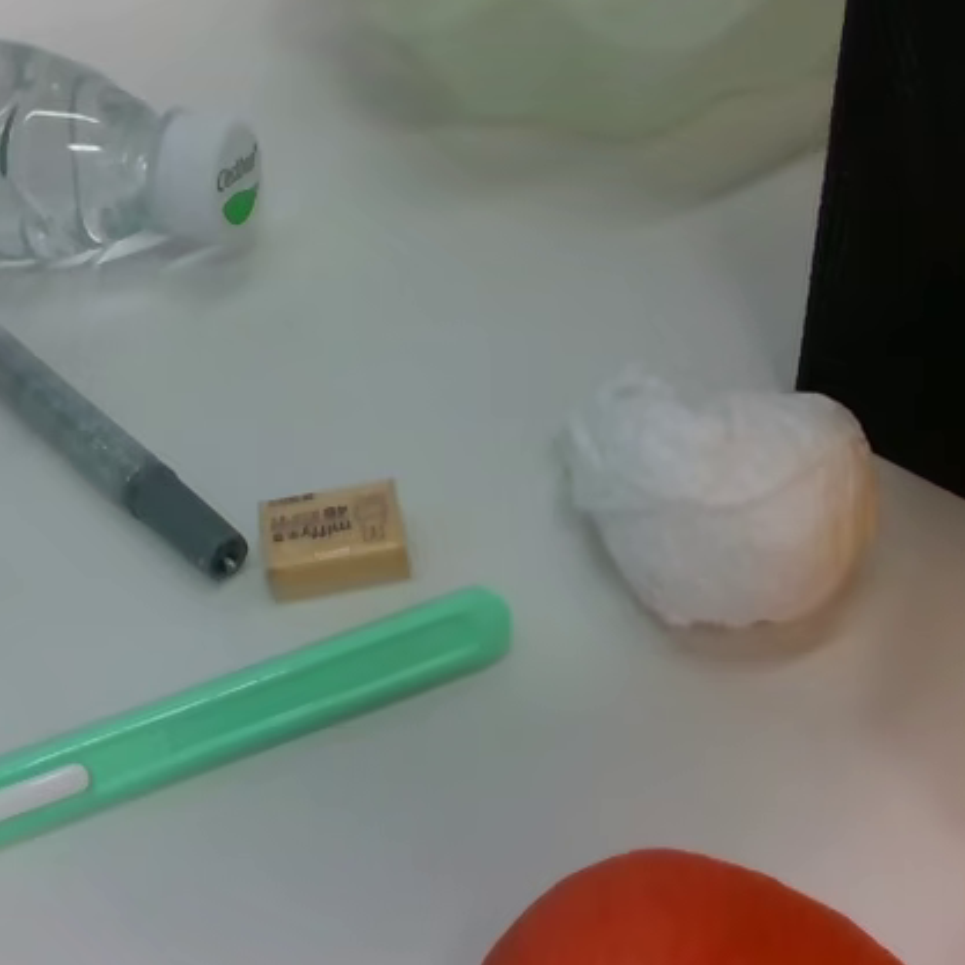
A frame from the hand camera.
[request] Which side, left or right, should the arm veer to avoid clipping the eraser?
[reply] Right
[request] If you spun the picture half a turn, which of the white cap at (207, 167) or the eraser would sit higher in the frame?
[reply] The eraser
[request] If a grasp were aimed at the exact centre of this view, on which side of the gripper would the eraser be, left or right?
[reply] Left
